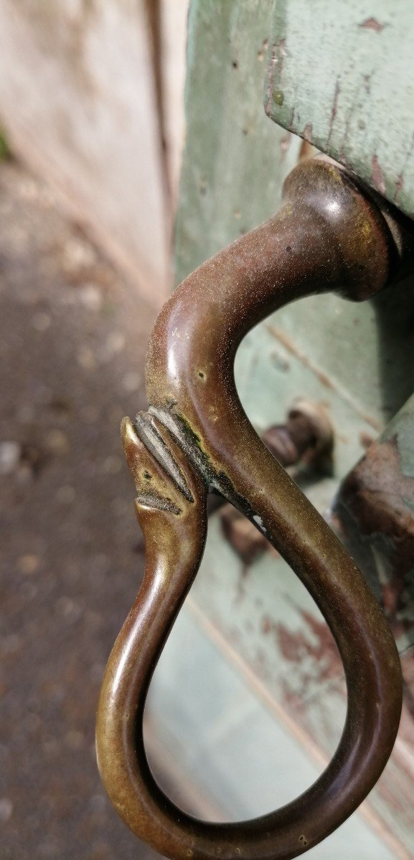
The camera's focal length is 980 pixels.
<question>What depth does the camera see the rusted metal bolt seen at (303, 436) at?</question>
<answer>Its depth is about 29.1 centimetres.</answer>
